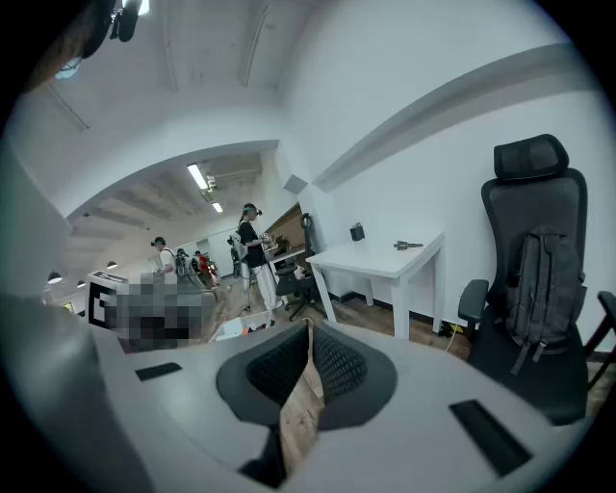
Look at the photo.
Along the camera's viewing axis, the surface at [258, 334] is 0.3 feet out.
Relative to the camera, the surface at [396, 263] sits at a depth of 2.1 feet.
The surface at [258, 334] lies at a distance from the surface at [274, 220] of about 13.9 feet.
Of the surface at [179, 182] and the surface at [345, 308], the one in front from the camera's view is the surface at [345, 308].
